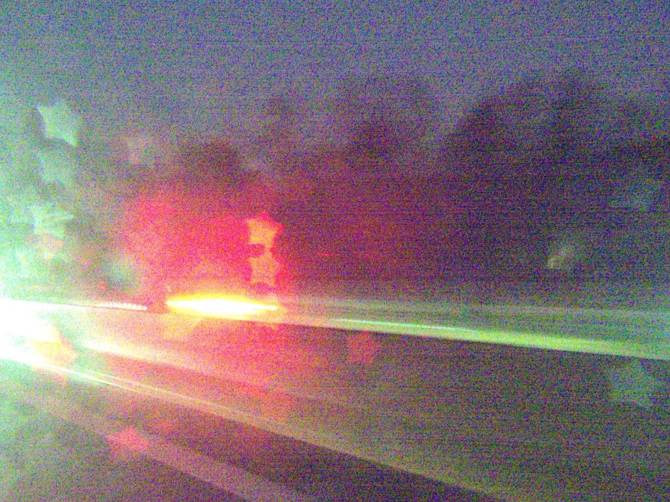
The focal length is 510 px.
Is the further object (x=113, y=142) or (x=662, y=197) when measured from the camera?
(x=662, y=197)

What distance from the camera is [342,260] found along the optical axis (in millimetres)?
37884

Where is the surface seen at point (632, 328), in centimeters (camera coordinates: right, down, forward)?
(1277, 327, 2305)

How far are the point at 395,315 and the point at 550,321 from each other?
842 centimetres

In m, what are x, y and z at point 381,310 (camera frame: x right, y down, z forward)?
(2.85, 3.58, 31.63)

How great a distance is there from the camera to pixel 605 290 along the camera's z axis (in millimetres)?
24906

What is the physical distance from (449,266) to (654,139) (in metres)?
17.0

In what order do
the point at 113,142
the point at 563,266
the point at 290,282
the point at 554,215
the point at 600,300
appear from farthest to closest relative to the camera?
the point at 290,282 > the point at 554,215 > the point at 563,266 > the point at 600,300 > the point at 113,142

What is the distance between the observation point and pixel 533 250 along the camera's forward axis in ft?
99.1

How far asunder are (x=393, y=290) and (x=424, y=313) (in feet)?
8.37

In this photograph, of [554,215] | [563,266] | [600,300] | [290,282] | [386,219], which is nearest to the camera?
[600,300]

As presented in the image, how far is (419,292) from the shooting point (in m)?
30.7

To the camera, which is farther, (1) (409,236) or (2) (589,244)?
(1) (409,236)

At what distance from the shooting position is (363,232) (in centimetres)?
3989

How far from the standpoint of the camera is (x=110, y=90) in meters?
1.21

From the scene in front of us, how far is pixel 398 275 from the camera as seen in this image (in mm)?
34598

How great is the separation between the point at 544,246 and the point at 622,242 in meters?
3.80

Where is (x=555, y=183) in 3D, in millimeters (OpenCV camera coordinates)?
(15357, -4545, 37037)

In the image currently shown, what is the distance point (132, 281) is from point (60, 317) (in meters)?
45.9

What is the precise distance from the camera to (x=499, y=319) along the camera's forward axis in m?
26.9

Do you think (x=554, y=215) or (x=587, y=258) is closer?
(x=587, y=258)

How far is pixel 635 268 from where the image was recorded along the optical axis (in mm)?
27036

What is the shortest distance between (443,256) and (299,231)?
48.9ft
